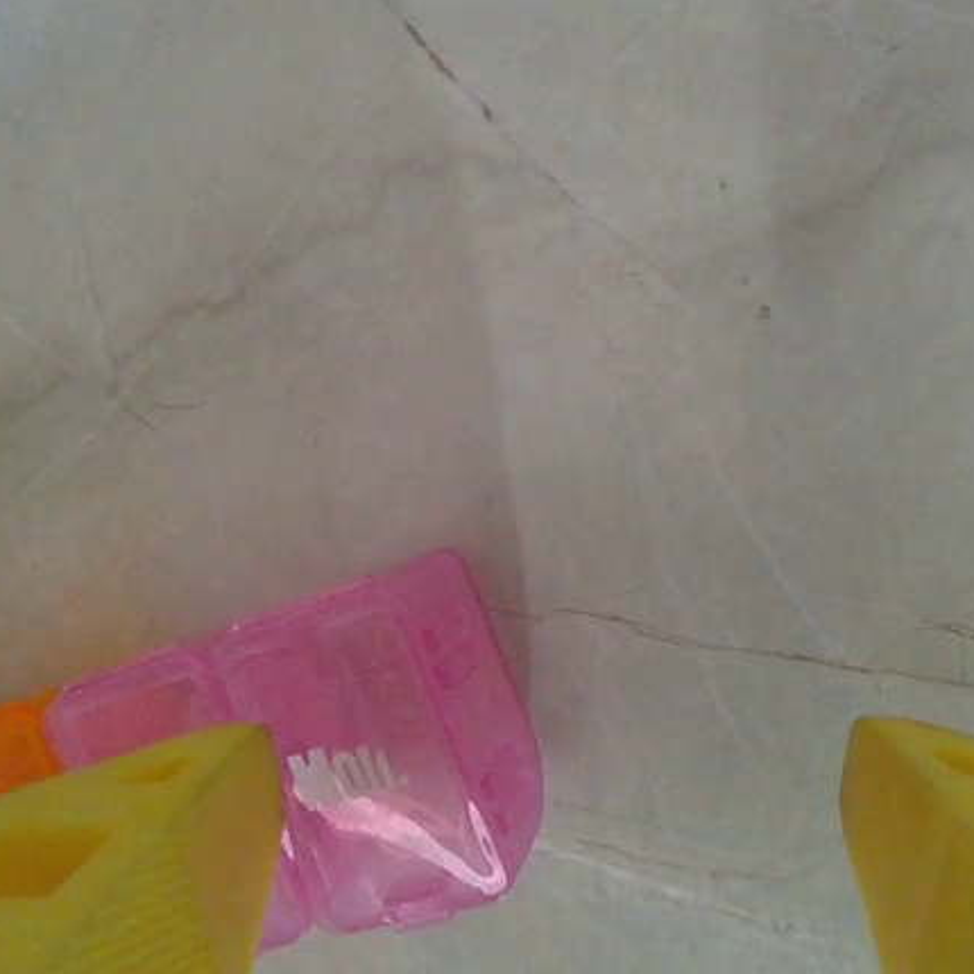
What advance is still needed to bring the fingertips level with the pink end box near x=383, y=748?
0.009 meters.
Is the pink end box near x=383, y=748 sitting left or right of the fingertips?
Left.
